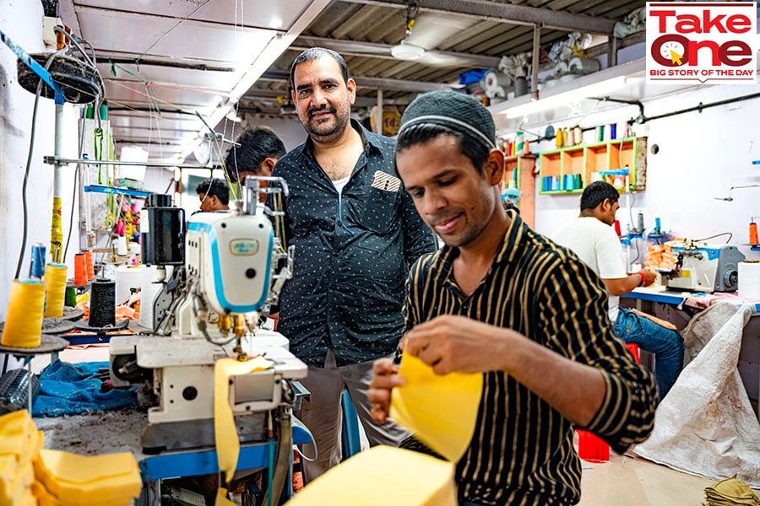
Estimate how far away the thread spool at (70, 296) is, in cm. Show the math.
Endpoints: (71, 285), (70, 306)
Real size ≈ 8.5 cm
Apparent size = √((71 − 70)² + (306 − 285)²) = 21 px
Focal length ≈ 590 px
Distance = focal length × real size ÷ apparent size = 590 × 8.5 ÷ 21 = 238.8 cm
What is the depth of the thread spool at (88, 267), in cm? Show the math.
Endpoints: (85, 250), (93, 280)
Real size ≈ 15.5 cm
Apparent size = √((93 − 85)² + (280 − 250)²) = 31 px
Distance = focal length × real size ÷ apparent size = 590 × 15.5 ÷ 31 = 295.0 cm
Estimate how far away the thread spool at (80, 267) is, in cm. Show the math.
Endpoints: (80, 252), (80, 286)
Real size ≈ 16.2 cm
Apparent size = 286 − 252 = 34 px
Distance = focal length × real size ÷ apparent size = 590 × 16.2 ÷ 34 = 281.1 cm
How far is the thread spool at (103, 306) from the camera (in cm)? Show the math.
Endpoints: (102, 278), (102, 327)
Real size ≈ 17.1 cm
Apparent size = 327 − 278 = 49 px
Distance = focal length × real size ÷ apparent size = 590 × 17.1 ÷ 49 = 205.9 cm
